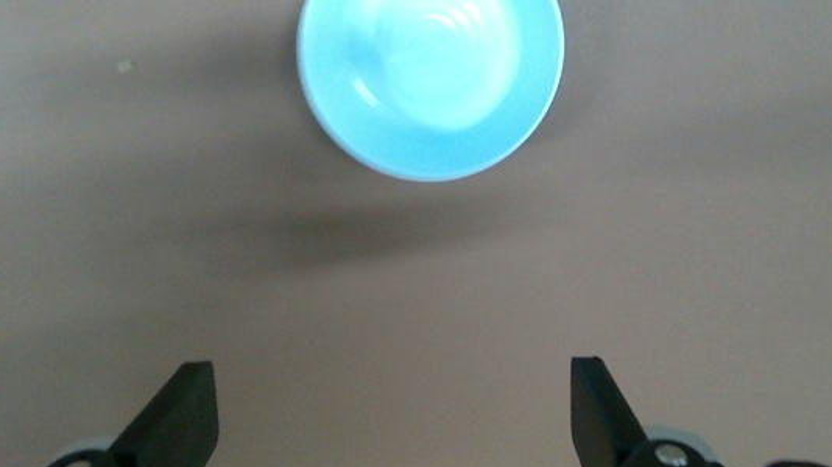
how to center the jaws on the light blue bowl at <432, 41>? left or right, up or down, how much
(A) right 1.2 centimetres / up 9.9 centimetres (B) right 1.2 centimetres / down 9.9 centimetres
A
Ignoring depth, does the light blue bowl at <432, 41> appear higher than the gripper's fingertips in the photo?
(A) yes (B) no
A
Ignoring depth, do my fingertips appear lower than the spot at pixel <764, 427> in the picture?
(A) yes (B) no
B
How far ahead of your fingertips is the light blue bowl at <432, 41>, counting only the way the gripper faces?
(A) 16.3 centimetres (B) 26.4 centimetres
A
